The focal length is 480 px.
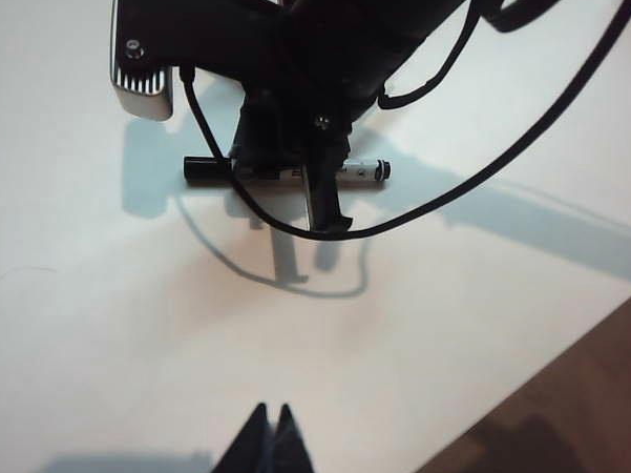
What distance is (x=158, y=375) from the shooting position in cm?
26.0

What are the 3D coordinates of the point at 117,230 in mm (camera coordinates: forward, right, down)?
(297, -123, -4)

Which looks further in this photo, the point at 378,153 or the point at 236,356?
the point at 378,153

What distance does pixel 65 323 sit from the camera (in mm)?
266

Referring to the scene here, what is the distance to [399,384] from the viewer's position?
27.9cm

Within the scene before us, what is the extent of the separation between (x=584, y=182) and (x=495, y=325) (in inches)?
6.23

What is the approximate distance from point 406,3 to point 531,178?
236 millimetres

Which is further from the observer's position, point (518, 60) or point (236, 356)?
point (518, 60)

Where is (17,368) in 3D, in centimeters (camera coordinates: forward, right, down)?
(25.1, -15.6, 6.9)

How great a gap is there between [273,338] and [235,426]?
0.05 meters

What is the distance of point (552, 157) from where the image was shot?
38.8 cm

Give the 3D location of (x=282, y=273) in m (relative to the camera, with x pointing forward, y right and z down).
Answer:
(0.301, -0.021, 0.024)

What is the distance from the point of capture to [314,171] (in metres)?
0.23

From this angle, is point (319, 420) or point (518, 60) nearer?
point (319, 420)

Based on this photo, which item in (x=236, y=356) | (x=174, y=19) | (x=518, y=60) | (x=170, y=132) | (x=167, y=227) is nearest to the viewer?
(x=174, y=19)

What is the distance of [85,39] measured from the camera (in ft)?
1.20

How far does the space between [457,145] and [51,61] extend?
31.2 centimetres

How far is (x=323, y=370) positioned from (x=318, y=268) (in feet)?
0.21

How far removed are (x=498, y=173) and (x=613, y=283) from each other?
11.1 cm

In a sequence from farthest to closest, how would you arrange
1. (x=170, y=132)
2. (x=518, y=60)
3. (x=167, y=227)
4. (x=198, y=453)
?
(x=518, y=60), (x=170, y=132), (x=167, y=227), (x=198, y=453)

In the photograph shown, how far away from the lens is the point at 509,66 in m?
0.43

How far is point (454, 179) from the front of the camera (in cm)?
36.1

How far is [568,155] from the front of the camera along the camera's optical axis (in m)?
0.39
